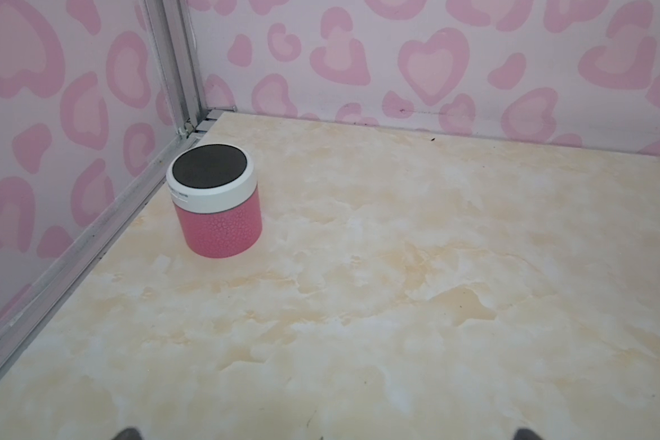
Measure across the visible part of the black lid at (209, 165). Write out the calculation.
True size ≈ 5.1 cm
Endpoints: (172, 170), (247, 162)
Size in pixels = √((247 - 172)² + (170 - 162)²) = 75 px
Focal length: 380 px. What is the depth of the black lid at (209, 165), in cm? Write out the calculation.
Depth = focal length · true size / size in pixels = 380 · 5.1 / 75 = 25.8 cm
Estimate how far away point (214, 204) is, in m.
0.25
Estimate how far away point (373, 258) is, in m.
0.28
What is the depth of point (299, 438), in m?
0.20
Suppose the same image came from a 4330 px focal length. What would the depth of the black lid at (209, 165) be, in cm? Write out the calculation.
Depth = focal length · true size / size in pixels = 4330 · 5.1 / 75 = 294.4 cm
